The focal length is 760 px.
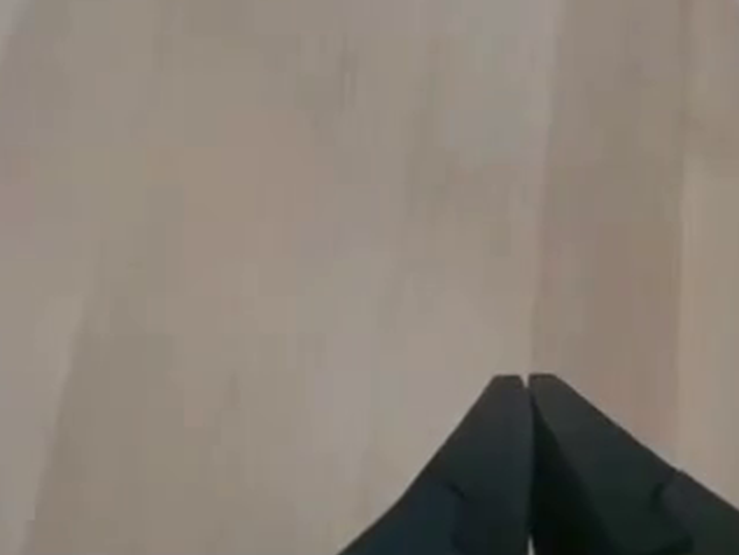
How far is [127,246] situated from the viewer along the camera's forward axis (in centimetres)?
25.3

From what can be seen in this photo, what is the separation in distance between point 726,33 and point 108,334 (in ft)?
0.791

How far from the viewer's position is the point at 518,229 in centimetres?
25.4

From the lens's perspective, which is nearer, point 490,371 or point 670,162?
point 490,371

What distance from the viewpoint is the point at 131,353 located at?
0.242 meters

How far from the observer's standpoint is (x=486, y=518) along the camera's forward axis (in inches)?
2.62

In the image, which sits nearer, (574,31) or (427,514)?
(427,514)

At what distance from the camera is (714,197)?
257 millimetres

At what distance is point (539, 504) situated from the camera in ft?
0.283

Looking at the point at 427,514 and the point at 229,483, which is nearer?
the point at 427,514

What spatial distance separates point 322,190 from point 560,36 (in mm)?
105

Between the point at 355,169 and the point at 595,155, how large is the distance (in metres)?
0.083

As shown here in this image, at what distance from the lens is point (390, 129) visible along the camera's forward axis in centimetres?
26.5

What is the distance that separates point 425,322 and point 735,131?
0.133m

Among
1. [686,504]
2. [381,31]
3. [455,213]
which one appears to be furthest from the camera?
[381,31]

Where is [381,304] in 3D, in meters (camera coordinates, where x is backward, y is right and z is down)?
(-0.246, 0.004, 0.009)

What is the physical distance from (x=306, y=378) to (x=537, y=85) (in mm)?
131

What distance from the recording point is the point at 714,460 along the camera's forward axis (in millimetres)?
230

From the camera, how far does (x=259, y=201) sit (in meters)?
0.257

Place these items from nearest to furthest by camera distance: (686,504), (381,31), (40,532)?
1. (686,504)
2. (40,532)
3. (381,31)

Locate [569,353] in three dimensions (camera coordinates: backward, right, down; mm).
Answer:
(-241, 65, 24)

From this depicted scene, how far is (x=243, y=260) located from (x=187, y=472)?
6.8 centimetres

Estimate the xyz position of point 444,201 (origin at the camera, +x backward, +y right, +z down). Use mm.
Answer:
(-257, 26, -25)
